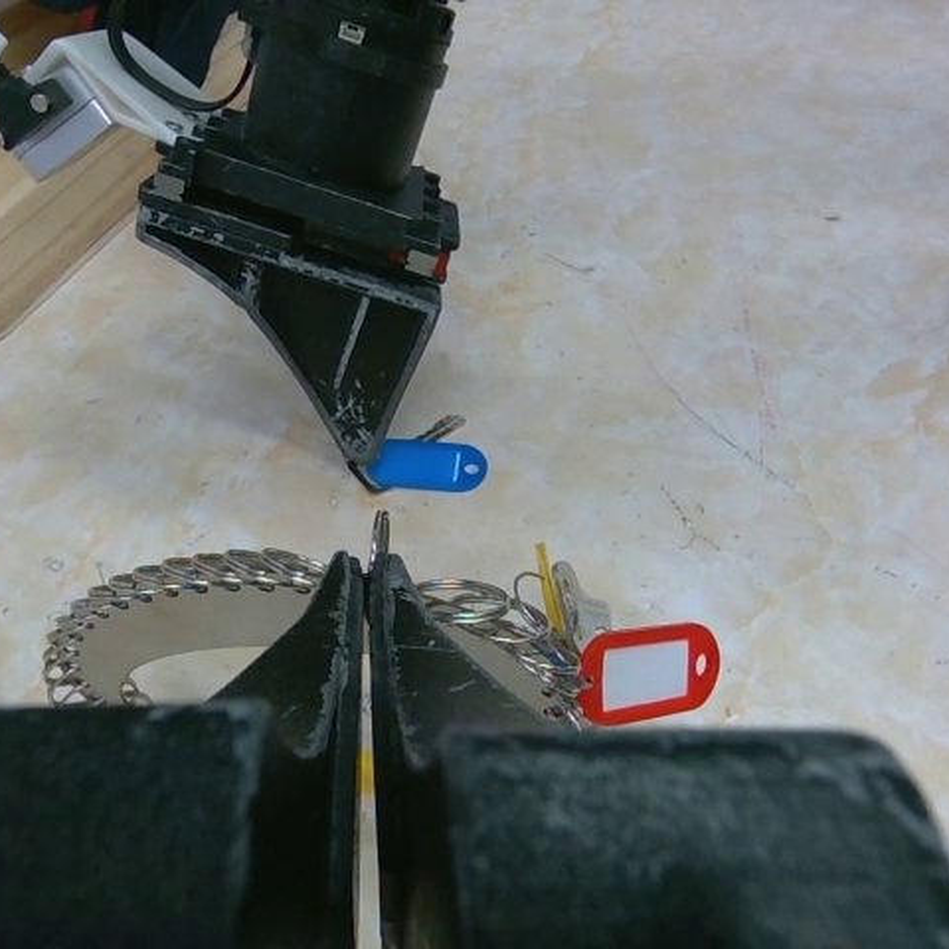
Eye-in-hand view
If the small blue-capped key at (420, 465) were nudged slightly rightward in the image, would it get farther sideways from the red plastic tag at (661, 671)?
no
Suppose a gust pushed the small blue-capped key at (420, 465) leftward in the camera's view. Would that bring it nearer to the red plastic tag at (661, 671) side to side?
no
